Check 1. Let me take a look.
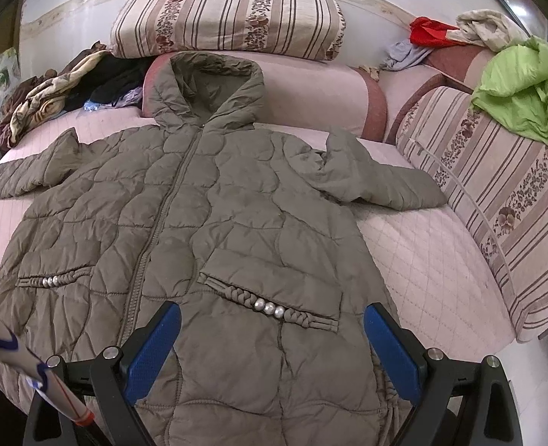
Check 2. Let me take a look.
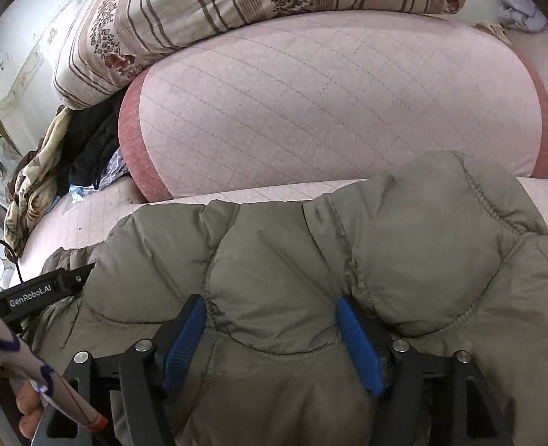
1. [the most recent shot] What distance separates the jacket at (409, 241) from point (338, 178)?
About 19.9 cm, straight-line.
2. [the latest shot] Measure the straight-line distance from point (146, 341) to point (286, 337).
The distance is about 6.2 cm.
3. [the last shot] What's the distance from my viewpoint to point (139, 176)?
Point (139, 176) sits about 34.5 cm away.
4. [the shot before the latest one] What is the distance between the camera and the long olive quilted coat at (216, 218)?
About 28.1 cm from the camera.
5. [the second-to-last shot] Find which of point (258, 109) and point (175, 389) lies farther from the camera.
point (258, 109)
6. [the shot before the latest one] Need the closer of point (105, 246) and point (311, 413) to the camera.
Point (311, 413), it seems.
